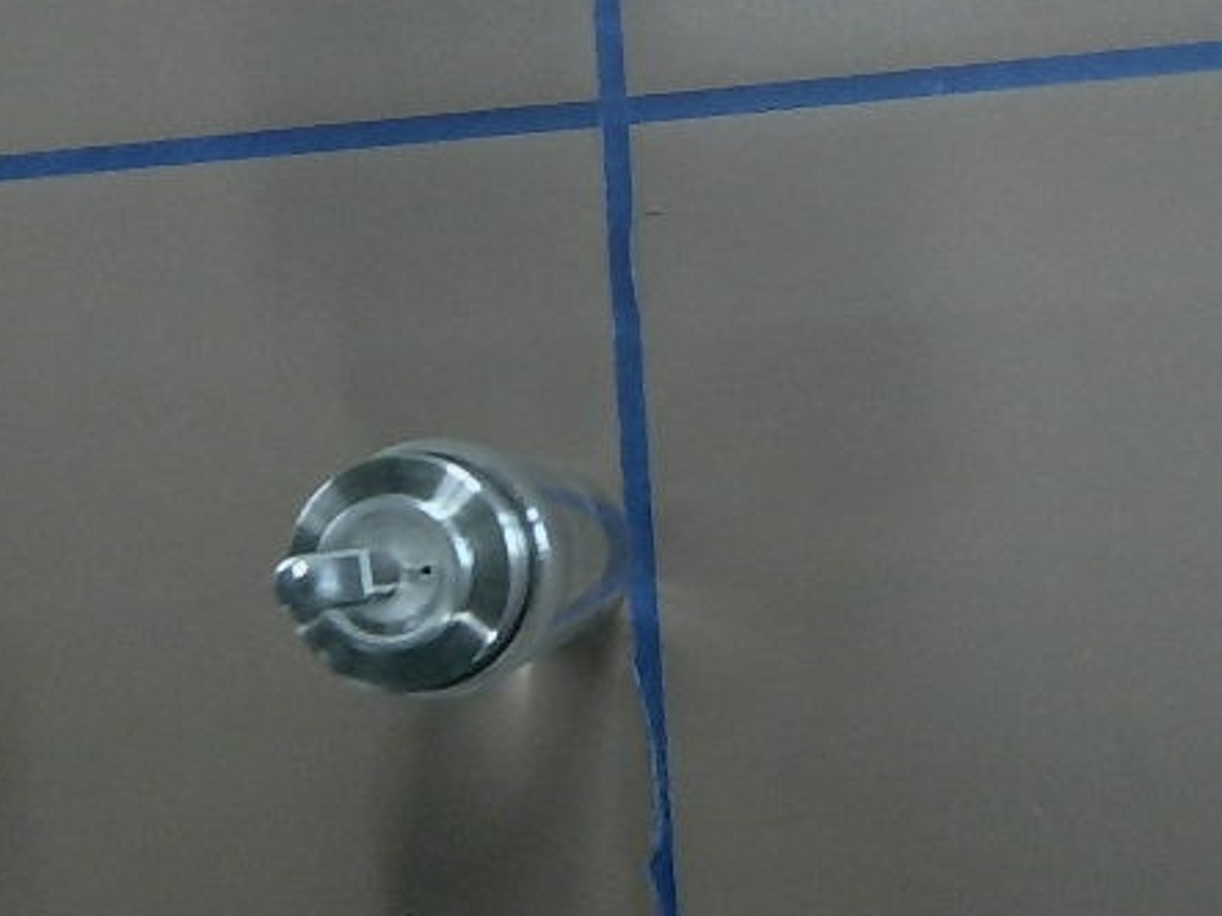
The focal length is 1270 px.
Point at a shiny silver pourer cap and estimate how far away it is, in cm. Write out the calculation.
Location: (406, 575)
Edge pixels: (299, 524), (520, 617)
Size in the image = sqrt((520 - 299)**2 + (617 - 524)**2) = 240 px
True size ~ 5.4 cm
Distance from the camera = focal length * true size / size in the image = 1270 * 5.4 / 240 = 28.6 cm
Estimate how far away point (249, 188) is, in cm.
46.3
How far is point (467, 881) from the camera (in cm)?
42.7
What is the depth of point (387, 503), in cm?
27.1
